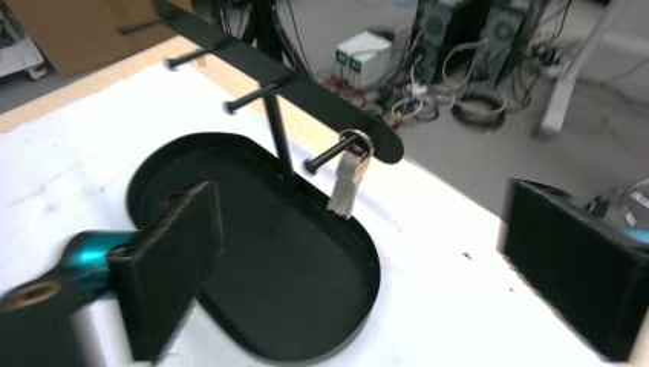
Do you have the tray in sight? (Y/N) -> Y
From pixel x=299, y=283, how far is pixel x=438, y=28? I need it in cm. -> 136.9 cm
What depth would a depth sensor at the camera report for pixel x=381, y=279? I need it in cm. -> 31.5 cm
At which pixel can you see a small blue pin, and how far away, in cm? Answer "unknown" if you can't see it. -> unknown
